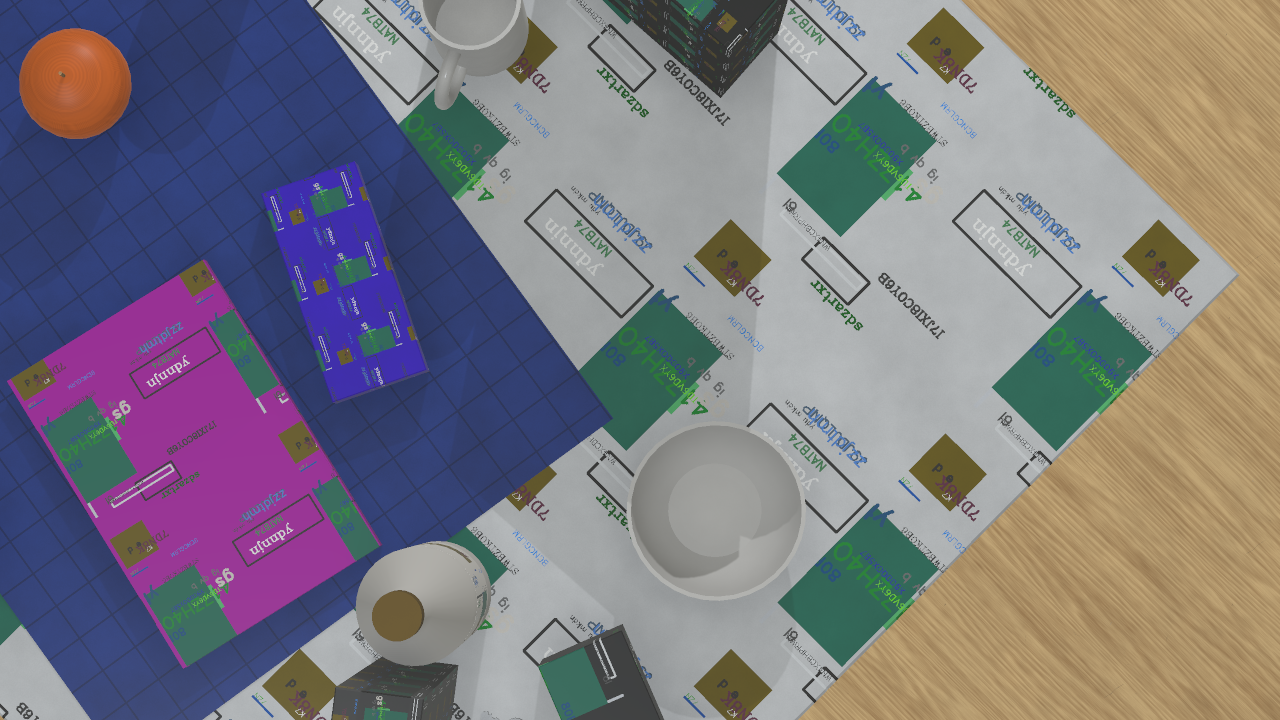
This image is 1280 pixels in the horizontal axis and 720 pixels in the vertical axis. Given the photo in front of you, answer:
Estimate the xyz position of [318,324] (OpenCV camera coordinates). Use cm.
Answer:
(-22.9, -2.5, 177.3)

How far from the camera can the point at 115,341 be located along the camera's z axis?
5.856 feet

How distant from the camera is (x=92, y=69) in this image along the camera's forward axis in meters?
1.739

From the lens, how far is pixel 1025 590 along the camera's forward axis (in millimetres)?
2588

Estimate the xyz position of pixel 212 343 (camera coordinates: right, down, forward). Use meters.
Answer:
(-0.307, -0.012, 1.785)

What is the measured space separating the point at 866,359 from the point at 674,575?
210 mm

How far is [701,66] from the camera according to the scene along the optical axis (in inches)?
68.81

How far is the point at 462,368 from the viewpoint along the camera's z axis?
1.796 metres

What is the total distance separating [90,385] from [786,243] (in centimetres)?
51.1

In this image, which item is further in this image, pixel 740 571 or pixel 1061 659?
pixel 1061 659

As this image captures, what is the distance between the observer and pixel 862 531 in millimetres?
1791

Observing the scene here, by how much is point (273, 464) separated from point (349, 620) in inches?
4.91

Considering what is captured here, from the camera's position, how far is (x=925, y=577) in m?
1.789

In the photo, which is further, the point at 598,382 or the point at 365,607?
the point at 598,382

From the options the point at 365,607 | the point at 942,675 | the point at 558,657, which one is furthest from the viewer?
the point at 942,675

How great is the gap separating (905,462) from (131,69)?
629 millimetres

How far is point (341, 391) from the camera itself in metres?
1.770

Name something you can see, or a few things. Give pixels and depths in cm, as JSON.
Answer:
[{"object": "bottle", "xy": [422, 602], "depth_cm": 151.6}, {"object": "mug", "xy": [470, 31], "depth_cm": 180.5}]
